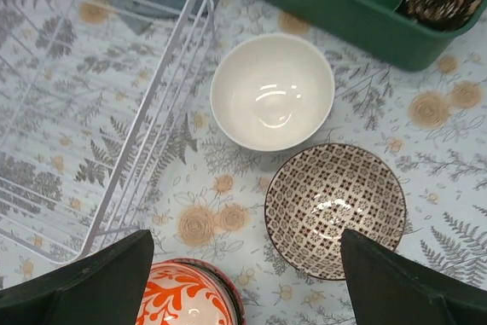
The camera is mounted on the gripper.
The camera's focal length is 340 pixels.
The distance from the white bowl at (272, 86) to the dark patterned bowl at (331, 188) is 13.1 cm.
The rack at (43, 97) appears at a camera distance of 42.5 cm.
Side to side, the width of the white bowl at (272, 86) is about 11.6 cm.
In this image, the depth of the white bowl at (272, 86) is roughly 36.8 cm.
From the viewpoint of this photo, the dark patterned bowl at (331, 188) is 33.4 cm away.
